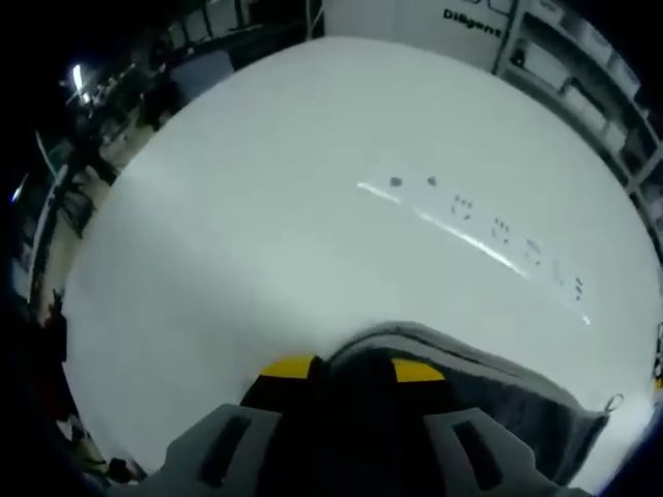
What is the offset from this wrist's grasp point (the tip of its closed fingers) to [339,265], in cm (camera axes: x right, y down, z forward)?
(-1.5, -5.0, 2.7)

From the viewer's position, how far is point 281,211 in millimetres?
173

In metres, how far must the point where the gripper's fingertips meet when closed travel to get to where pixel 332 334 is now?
0.023

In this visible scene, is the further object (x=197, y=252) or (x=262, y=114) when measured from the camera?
(x=262, y=114)

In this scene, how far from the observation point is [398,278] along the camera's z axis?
15.0 centimetres

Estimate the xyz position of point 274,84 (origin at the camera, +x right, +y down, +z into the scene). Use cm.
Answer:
(-12.5, -30.6, 28.1)

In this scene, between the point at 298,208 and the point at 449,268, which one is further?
the point at 298,208

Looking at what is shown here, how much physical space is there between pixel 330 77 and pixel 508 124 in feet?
1.012

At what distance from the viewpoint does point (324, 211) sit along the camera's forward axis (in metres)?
0.171

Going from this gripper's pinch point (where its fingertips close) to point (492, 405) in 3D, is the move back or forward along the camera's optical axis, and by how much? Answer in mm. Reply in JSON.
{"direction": "back", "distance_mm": 31}

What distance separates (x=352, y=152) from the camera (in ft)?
0.646

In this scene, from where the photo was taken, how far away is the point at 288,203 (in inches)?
6.93

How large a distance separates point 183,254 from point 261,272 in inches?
3.46

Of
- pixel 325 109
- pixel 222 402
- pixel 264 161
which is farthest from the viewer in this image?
pixel 325 109

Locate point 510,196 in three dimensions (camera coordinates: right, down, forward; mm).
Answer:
(174, -66, 177)

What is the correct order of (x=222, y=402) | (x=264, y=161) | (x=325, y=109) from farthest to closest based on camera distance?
(x=325, y=109)
(x=264, y=161)
(x=222, y=402)

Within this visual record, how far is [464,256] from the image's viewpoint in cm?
15.4

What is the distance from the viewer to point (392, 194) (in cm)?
17.6

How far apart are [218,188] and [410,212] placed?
0.186 metres

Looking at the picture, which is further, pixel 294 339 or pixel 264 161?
pixel 264 161

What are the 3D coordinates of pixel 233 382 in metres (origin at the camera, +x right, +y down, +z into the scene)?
(-0.079, 0.088, 0.123)

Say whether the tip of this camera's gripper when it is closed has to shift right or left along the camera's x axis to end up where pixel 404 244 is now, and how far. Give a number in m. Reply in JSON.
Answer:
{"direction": "right", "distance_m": 0.033}

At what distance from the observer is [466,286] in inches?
5.73

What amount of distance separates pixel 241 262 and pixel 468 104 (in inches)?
15.40

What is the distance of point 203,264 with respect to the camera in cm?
15.8

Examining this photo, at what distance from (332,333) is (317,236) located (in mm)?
72

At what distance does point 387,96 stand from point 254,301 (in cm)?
30.5
